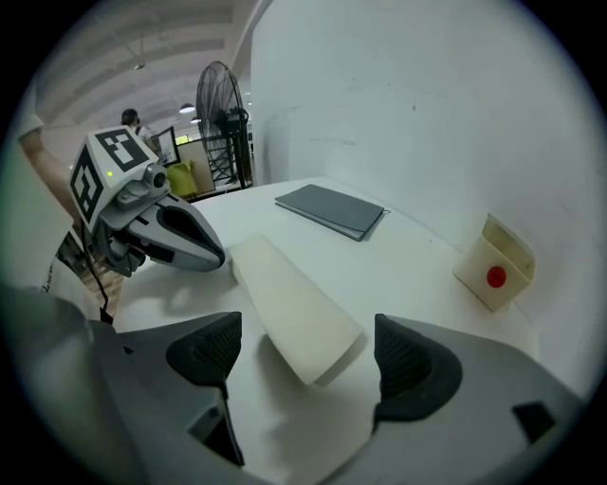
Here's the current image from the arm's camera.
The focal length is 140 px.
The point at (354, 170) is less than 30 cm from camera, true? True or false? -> false
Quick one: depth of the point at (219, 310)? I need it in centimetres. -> about 14.3 cm
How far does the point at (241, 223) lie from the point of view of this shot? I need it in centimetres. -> about 27.7 cm
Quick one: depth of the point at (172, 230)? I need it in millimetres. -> about 116 mm
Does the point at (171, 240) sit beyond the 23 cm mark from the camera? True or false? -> false
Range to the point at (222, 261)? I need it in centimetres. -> about 15.3 cm
